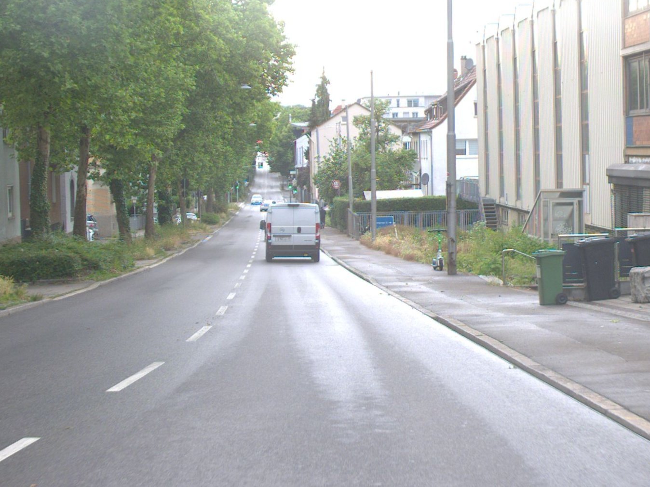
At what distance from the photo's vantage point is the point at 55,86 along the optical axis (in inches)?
1466

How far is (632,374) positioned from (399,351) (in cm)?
439

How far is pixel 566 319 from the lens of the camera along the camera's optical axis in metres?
22.9

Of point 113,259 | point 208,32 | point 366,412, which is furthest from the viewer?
point 208,32

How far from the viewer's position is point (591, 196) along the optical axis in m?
56.4

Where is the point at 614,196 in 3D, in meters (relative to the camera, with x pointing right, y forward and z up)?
(10.70, 60.98, 1.72)

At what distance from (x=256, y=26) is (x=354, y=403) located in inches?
2672

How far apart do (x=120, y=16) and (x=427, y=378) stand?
22598 millimetres

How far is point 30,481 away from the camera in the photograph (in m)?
9.40

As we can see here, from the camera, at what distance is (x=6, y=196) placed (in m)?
66.8

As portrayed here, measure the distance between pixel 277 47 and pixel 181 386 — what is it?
213 ft

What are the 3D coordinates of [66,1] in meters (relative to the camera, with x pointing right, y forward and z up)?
(-5.72, 36.59, 5.32)

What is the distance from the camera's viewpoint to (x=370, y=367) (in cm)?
1645

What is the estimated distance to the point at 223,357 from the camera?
695 inches

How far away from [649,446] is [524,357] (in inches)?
249

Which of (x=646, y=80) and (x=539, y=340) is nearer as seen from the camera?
(x=539, y=340)

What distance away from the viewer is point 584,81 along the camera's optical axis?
6618cm

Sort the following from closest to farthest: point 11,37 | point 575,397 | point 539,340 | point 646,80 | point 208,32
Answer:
point 575,397 → point 539,340 → point 11,37 → point 646,80 → point 208,32

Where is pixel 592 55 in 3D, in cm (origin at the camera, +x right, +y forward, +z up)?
(1048, 6453, 732)

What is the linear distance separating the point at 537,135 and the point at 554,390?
6594 cm

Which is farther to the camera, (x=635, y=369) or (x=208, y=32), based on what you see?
(x=208, y=32)

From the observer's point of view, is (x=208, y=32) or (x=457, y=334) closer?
(x=457, y=334)

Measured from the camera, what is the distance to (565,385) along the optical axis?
1447cm
